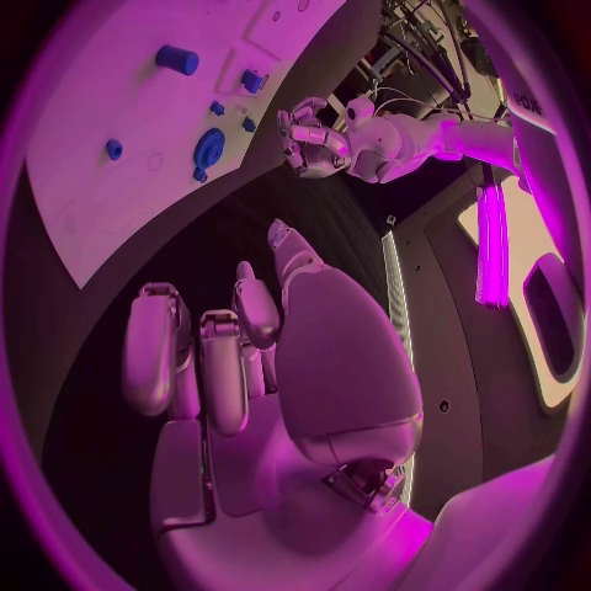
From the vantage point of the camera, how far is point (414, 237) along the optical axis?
2082mm

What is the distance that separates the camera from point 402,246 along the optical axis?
2.211 metres

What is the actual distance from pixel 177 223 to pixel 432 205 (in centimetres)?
335.7

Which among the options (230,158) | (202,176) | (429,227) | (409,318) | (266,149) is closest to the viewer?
(202,176)

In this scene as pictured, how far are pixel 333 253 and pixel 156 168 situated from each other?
1.214m

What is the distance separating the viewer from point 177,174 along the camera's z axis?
0.639 ft

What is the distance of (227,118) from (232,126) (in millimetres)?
27

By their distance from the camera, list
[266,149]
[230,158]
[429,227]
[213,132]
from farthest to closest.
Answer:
[429,227], [266,149], [230,158], [213,132]

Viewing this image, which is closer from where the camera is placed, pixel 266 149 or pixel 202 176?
pixel 202 176

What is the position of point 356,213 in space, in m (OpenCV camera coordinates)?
(0.930, -0.927, 2.146)

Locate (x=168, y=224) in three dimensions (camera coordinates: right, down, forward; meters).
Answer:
(-0.242, -0.112, 0.266)

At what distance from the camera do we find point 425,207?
2.178 m

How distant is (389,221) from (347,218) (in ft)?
4.745

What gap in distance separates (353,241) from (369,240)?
672 mm

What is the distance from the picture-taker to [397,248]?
7.483ft

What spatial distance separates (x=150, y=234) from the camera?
0.750 ft

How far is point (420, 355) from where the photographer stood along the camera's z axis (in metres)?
1.184

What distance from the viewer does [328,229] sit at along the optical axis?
133.9 cm

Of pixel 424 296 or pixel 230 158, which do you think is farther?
pixel 424 296

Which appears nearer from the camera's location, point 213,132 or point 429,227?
point 213,132

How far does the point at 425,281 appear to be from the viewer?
5.062 feet

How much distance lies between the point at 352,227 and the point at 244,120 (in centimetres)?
180.3

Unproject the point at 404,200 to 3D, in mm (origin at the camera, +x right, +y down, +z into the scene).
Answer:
(2017, -1354, 2365)
